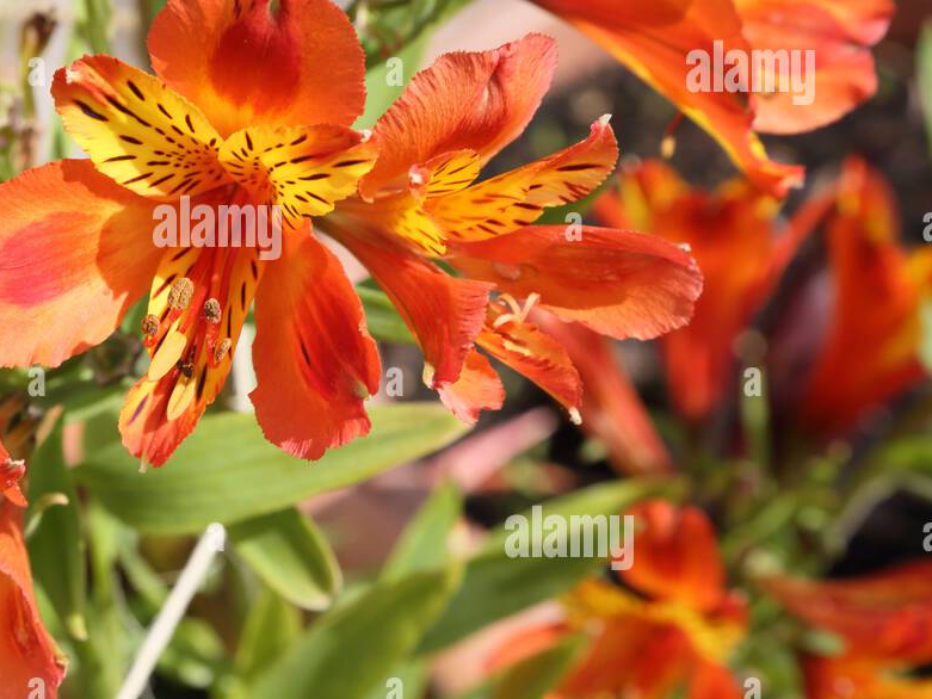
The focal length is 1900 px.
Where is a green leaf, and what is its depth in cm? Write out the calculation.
Location: (254, 468)
Edge pixels: (97, 499), (463, 431)
Span in the image = sqrt((463 - 97)^2 + (499 - 431)^2) = 372 px
Real span ≈ 5.3 cm
Depth = focal length * real span / span in the image = 1900 * 5.3 / 372 = 27.1 cm
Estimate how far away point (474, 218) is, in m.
0.225
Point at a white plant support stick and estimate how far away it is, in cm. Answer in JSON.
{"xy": [160, 633], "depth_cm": 28.4}
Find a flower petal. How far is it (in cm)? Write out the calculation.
Location: (591, 277)
Edge pixels: (451, 249), (697, 296)
Span in the image = sqrt((697 - 451)^2 + (296 - 249)^2) = 250 px
Real span ≈ 2.9 cm
Depth = focal length * real span / span in the image = 1900 * 2.9 / 250 = 22.0 cm
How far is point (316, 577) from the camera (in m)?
0.284
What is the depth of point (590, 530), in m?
0.353
